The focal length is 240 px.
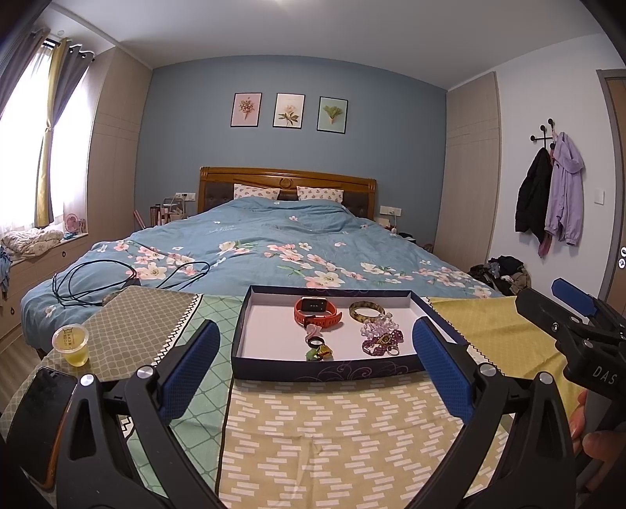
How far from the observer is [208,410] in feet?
0.564

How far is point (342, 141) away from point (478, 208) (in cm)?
152.5

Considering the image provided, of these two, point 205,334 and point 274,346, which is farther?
point 274,346

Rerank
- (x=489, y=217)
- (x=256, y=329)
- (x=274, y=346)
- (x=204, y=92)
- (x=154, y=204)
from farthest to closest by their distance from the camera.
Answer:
(x=154, y=204)
(x=204, y=92)
(x=489, y=217)
(x=256, y=329)
(x=274, y=346)

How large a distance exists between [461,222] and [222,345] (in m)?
2.535

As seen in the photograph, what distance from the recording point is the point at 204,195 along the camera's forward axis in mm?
2231

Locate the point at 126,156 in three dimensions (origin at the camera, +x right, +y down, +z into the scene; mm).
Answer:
(-2106, -1069, 1915)

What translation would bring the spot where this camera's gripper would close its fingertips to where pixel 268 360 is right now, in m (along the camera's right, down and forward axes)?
(-0.047, 0.073, 0.090)

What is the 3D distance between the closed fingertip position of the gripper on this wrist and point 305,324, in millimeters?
219

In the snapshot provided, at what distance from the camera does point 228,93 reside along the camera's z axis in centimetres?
206.2

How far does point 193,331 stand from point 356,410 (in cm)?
23.3

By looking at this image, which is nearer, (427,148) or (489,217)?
(489,217)

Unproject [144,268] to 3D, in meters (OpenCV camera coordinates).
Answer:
(-0.591, 0.056, 0.681)

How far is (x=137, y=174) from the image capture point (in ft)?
7.116

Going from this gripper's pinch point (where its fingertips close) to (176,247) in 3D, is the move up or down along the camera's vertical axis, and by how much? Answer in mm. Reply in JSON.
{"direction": "up", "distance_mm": 56}

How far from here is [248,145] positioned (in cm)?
224.0

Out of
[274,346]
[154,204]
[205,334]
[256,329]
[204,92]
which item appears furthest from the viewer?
[154,204]

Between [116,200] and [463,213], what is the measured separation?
3.686m

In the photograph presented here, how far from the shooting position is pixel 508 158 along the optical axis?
1.446m

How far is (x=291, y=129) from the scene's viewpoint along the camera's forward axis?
223.7cm

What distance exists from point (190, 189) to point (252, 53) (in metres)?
1.703

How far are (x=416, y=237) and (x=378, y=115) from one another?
4.786ft

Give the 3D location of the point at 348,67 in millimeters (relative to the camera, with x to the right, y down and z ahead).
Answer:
(366, -2045, 2086)

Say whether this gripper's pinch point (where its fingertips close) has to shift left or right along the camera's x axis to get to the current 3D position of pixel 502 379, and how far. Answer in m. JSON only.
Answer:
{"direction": "right", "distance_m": 0.057}

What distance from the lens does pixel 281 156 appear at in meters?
2.304

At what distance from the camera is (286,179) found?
2.287m

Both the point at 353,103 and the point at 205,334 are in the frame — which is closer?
the point at 205,334
